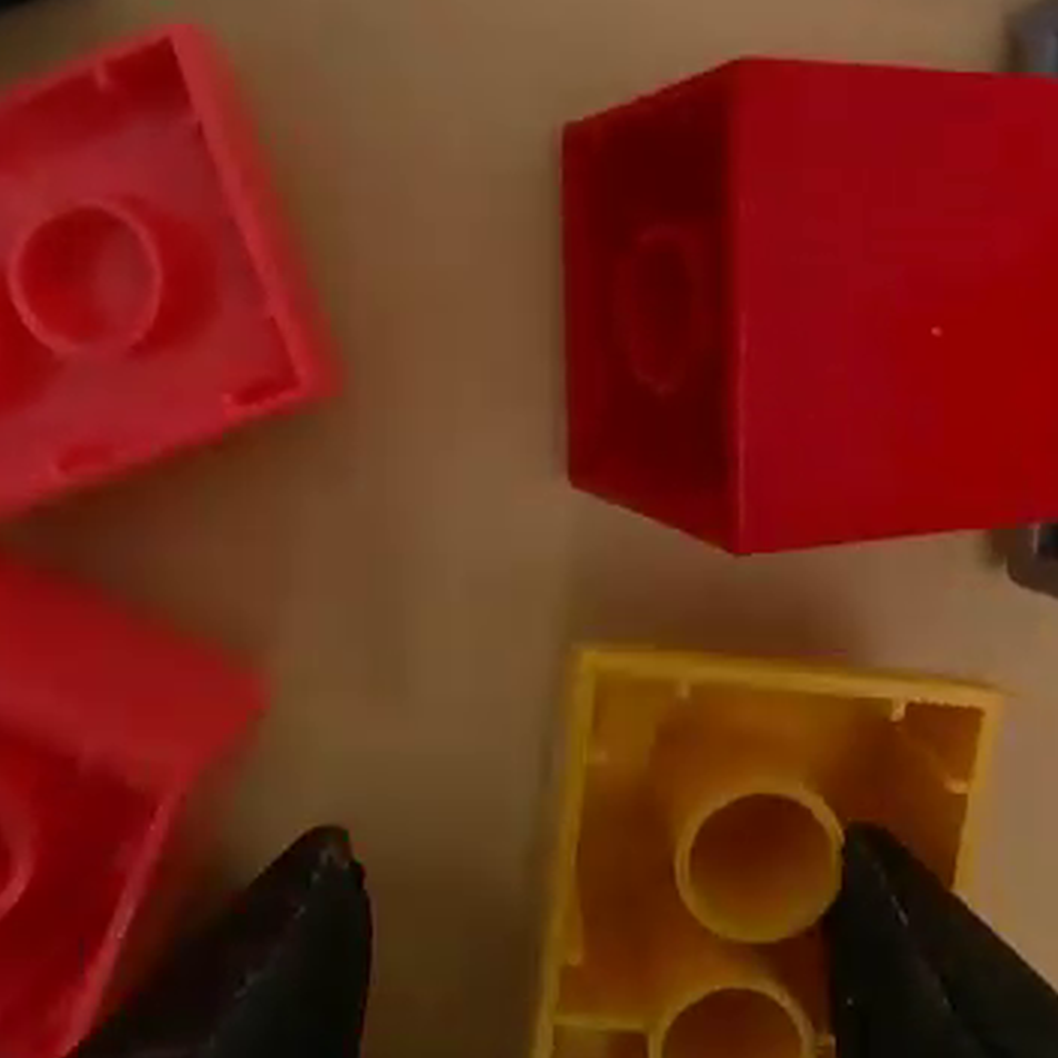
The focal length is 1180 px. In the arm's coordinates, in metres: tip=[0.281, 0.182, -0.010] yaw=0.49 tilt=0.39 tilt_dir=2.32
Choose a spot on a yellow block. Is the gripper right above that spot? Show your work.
Yellow block: at (611, 743)
Going straight down, the gripper lands at: (595, 875)
Gap right in the image: about 0.001 m
Gap up in the image: about 0.011 m
Image right, in the arm's axes = (cos(yaw), sin(yaw)) = (cos(0.49), sin(0.49)) = (0.882, 0.471)
Image up, in the arm's axes = (-sin(yaw), cos(yaw)) = (-0.471, 0.882)
Move = gap right * image right + gap up * image up = 0.001 * (0.882, 0.471) + 0.011 * (-0.471, 0.882) = (-0.004, 0.010) m
New position = tip + move = (0.281, 0.182) + (-0.004, 0.010) = (0.277, 0.192) m
Distance to move = sqrt((-0.004)^2 + 0.010^2) = 0.011 m
Lined up (within 0.02 m)? 0.011 < 0.02, so yes
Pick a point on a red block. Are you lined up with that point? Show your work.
Red block: at (921, 305)
Going straight down, the gripper lands at: (595, 875)
Gap right in the image: about 0.024 m
Gap up in the image: about 0.046 m
Image right, in the arm's axes = (cos(yaw), sin(yaw)) = (cos(0.49), sin(0.49)) = (0.882, 0.471)
Image up, in the arm's axes = (-sin(yaw), cos(yaw)) = (-0.471, 0.882)
Move = gap right * image right + gap up * image up = 0.024 * (0.882, 0.471) + 0.046 * (-0.471, 0.882) = (0.000, 0.052) m
New position = tip + move = (0.281, 0.182) + (0.000, 0.052) = (0.281, 0.234) m
Distance to move = sqrt(0.000^2 + 0.052^2) = 0.052 m
Lined up (within 0.02 m)? 0.052 >= 0.02, so no
